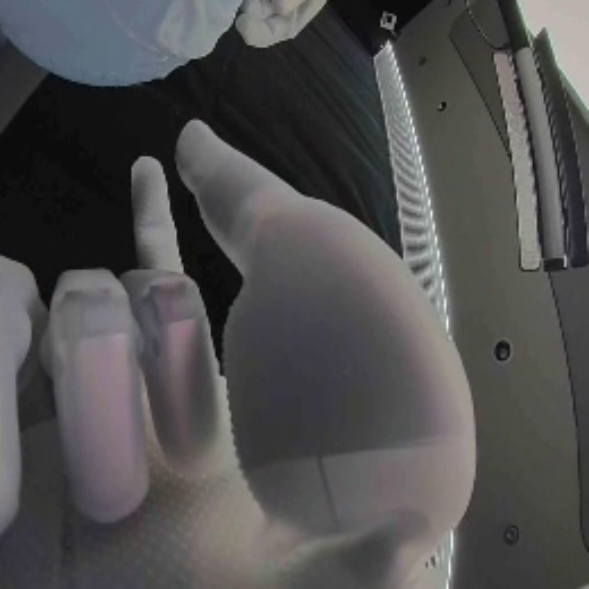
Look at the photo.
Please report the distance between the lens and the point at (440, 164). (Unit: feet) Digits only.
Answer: 5.5
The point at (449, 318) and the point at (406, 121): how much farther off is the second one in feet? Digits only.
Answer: 1.5
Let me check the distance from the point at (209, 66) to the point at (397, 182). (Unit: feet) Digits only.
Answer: 4.6
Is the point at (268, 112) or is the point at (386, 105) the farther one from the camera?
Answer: point at (386, 105)
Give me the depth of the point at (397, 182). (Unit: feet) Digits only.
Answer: 6.2
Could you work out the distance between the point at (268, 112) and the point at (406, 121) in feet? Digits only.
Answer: 4.3
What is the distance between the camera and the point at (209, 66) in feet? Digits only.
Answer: 2.9
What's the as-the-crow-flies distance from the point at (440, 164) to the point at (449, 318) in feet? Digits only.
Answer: 2.4
